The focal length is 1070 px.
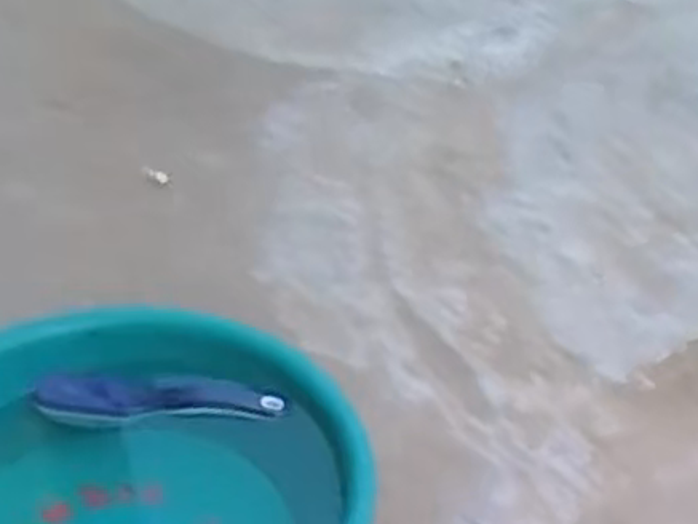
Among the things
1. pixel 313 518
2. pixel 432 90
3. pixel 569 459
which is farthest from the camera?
pixel 432 90

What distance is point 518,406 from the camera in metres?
1.007

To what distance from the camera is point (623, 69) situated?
1.578 meters

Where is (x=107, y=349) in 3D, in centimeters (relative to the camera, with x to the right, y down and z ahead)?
(-19.0, 6.9, 87.5)

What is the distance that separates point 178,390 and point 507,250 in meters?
0.467

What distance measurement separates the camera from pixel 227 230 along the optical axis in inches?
50.10

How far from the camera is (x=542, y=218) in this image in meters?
1.247

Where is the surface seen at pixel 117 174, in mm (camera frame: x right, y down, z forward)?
(-263, -100, 1259)

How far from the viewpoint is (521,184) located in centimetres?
128.7

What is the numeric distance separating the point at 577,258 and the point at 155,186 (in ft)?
1.636

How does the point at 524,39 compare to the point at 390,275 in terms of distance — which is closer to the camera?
the point at 390,275

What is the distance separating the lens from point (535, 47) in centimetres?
156.0

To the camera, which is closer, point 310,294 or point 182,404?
point 182,404

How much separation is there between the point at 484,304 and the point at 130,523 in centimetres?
44.9

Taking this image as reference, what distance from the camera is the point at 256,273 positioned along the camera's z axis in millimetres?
1136

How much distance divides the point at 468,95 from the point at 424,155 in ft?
0.510

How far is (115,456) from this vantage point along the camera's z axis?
84.6 centimetres

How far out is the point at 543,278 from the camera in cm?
115.8

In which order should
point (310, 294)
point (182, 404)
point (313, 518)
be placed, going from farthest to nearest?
point (310, 294) > point (182, 404) > point (313, 518)

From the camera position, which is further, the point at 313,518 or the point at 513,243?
the point at 513,243

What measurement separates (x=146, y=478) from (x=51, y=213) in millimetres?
498

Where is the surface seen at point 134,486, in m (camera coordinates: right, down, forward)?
(-0.159, 0.168, 0.829)

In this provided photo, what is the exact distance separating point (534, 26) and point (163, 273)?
0.696 metres
